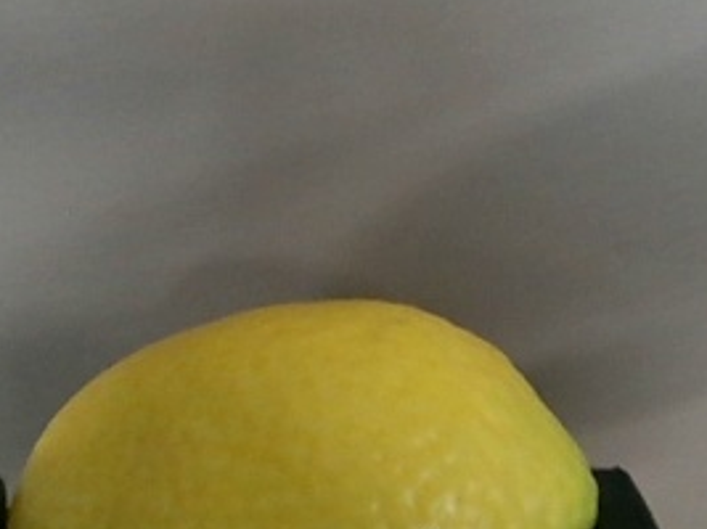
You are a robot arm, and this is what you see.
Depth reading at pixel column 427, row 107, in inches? 7.5 inches, roughly.
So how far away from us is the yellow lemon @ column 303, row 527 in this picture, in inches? Around 4.8 inches.
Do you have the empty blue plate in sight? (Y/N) N
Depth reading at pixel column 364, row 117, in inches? 7.5 inches or so.
